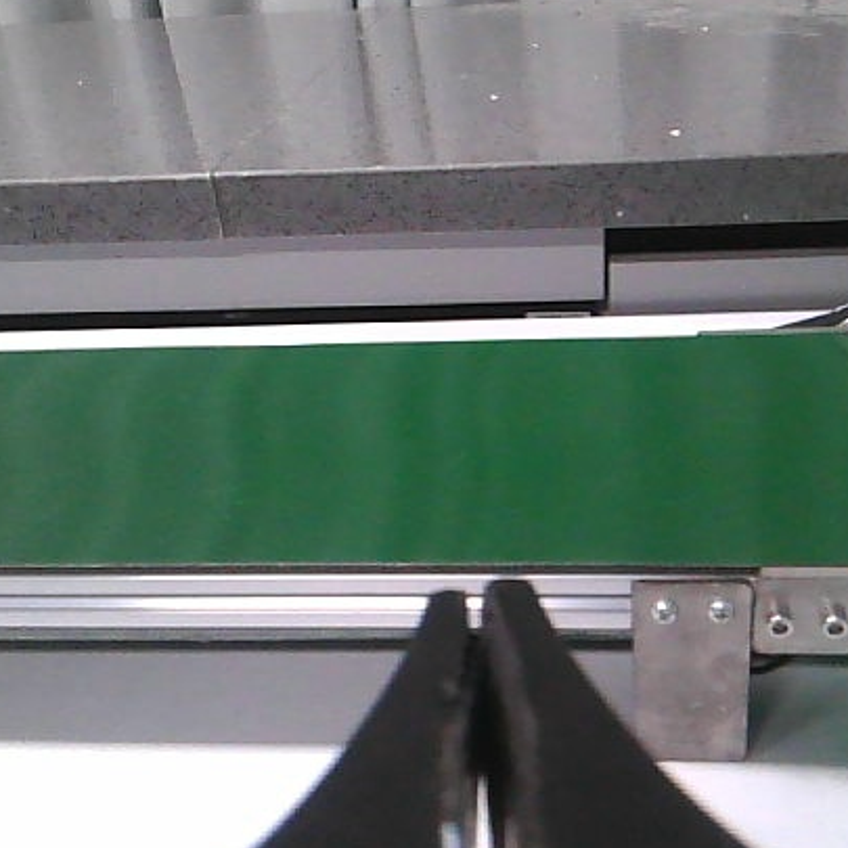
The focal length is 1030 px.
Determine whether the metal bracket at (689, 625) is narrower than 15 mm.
no
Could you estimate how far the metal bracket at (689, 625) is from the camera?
29.6 cm
